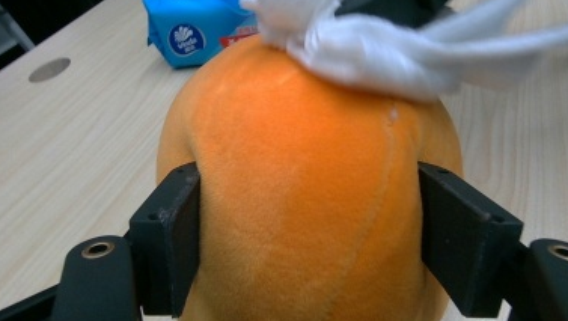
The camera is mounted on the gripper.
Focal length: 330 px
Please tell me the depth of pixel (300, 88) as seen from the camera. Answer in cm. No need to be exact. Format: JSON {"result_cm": 8}
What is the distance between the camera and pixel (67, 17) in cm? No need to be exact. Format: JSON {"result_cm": 152}
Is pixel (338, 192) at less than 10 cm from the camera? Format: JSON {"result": true}
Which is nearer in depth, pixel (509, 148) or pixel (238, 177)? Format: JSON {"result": "pixel (238, 177)"}
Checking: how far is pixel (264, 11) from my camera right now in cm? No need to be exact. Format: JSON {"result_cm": 9}
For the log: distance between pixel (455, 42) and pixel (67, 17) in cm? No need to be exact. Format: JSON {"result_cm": 191}
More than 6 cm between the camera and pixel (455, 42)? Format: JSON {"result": true}
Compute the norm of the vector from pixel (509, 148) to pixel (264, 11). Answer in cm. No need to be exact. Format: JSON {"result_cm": 18}
